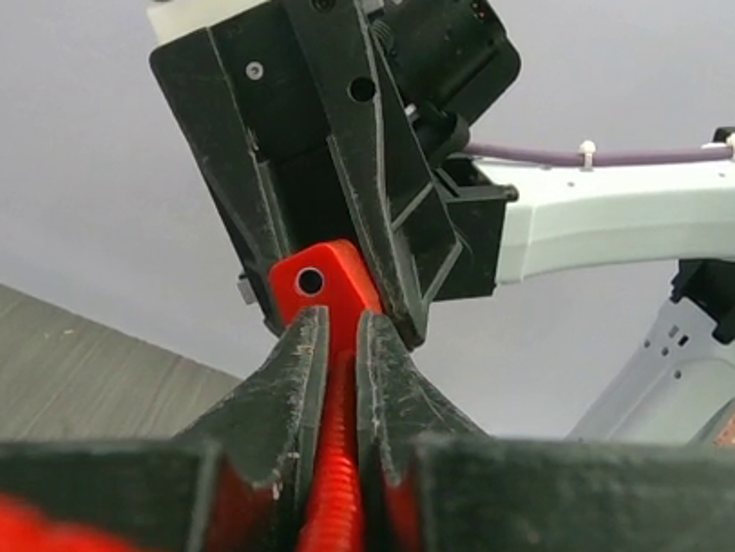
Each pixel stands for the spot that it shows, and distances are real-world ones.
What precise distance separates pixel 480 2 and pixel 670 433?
32.3 cm

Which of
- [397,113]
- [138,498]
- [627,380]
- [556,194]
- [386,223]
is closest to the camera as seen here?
[138,498]

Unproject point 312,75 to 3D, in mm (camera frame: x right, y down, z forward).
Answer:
(-18, -65, 228)

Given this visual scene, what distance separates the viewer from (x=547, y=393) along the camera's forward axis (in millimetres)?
862

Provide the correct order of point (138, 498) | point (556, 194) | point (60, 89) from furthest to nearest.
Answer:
point (60, 89) > point (556, 194) > point (138, 498)

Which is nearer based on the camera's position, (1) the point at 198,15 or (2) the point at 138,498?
(2) the point at 138,498

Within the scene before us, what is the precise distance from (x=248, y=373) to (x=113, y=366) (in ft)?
0.522

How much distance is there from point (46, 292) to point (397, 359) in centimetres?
78.4

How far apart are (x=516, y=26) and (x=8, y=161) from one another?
1.860 feet

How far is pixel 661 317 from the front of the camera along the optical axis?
0.490 meters

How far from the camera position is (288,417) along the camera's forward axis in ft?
0.291

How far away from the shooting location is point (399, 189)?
9.12 inches

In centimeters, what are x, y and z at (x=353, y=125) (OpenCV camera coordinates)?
(-0.4, -4.3, 20.3)

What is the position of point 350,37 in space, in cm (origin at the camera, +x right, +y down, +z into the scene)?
(-0.5, -7.2, 21.2)

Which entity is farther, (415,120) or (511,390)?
(511,390)

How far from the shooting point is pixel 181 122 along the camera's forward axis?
0.218 meters

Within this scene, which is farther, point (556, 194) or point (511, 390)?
point (511, 390)

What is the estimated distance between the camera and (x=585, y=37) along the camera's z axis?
2.276 ft

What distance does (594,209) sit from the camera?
37.4 centimetres

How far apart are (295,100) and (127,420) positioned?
0.523 meters

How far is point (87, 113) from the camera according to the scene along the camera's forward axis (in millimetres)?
747

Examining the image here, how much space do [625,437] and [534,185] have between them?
219 millimetres

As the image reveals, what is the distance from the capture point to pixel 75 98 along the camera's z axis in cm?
74.1
